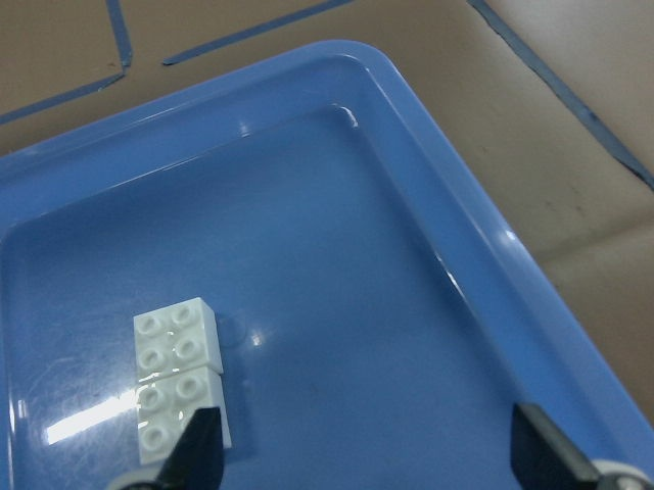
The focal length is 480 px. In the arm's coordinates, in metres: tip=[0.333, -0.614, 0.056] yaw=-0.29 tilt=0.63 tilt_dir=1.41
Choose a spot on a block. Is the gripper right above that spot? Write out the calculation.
Block: pixel (176, 336)
Spot straight below the gripper: (370, 439)
Offset right in the image ≈ -0.087 m
Offset up in the image ≈ 0.045 m
Image right, in the arm's axes = (cos(yaw), sin(yaw)) = (cos(-0.29), sin(-0.29)) = (0.958, -0.286)
Image up, in the arm's axes = (-sin(yaw), cos(yaw)) = (0.286, 0.958)
Move = offset right × image right + offset up × image up = -0.087 × (0.958, -0.286) + 0.045 × (0.286, 0.958) = (-0.070, 0.068) m
New position = tip + move = (0.333, -0.614) + (-0.070, 0.068) = (0.263, -0.546) m
Distance to move = √((-0.070)² + 0.068²) = 0.098 m
Lined up (within 0.02 m)? 0.098 ≥ 0.02, so no
